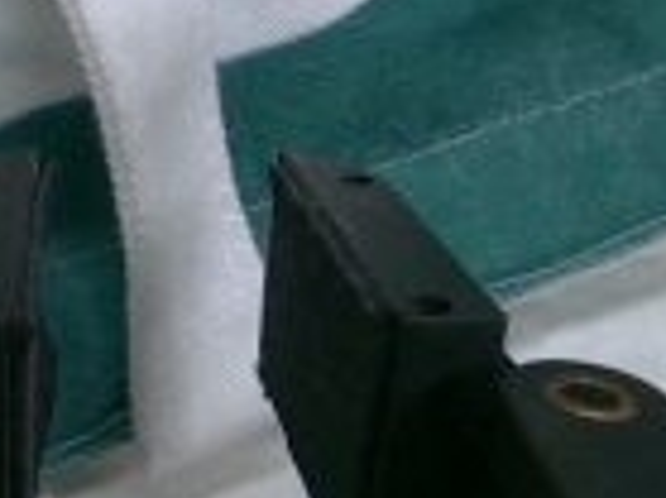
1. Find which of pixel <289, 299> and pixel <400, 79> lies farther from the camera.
Pixel <400, 79>.
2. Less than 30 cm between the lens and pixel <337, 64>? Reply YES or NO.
YES.
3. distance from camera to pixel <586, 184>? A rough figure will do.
18 cm.
